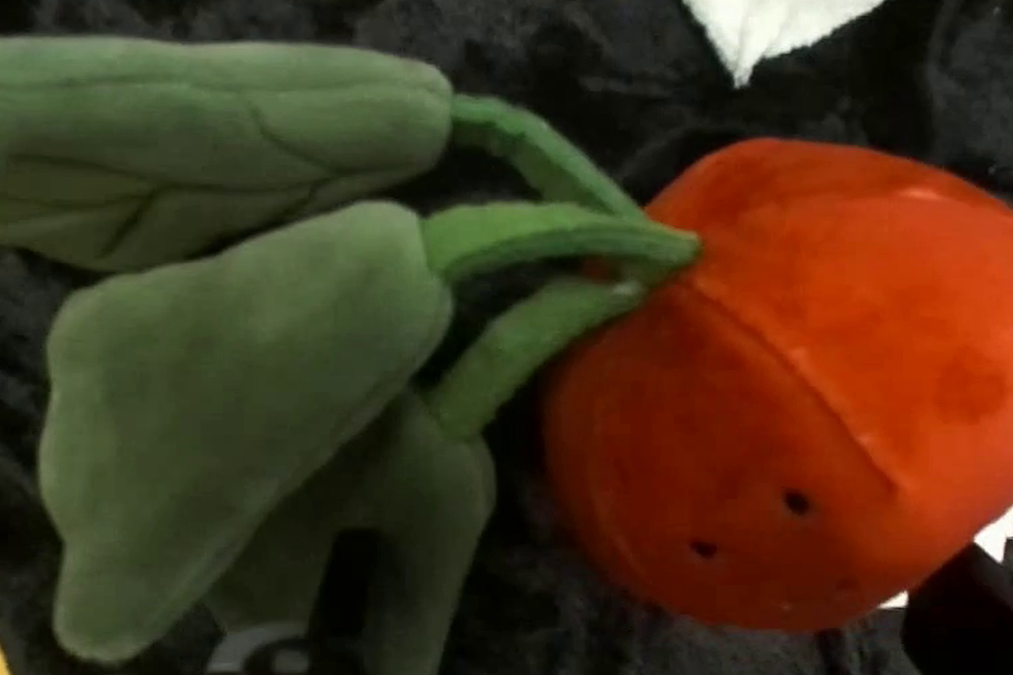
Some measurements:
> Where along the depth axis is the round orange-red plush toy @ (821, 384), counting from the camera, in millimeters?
The round orange-red plush toy @ (821, 384) lies at roughly 130 mm from the camera.
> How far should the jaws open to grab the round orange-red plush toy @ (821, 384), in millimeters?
Side to side, the width of the round orange-red plush toy @ (821, 384) is about 56 mm.
